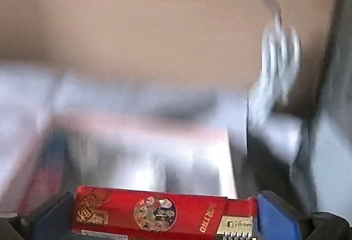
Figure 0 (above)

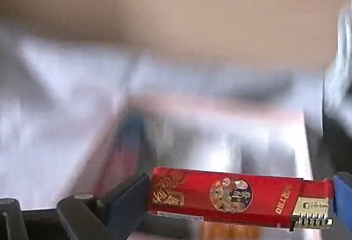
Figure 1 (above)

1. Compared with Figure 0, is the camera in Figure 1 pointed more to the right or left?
Left.
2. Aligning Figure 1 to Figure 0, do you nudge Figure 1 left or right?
Left.
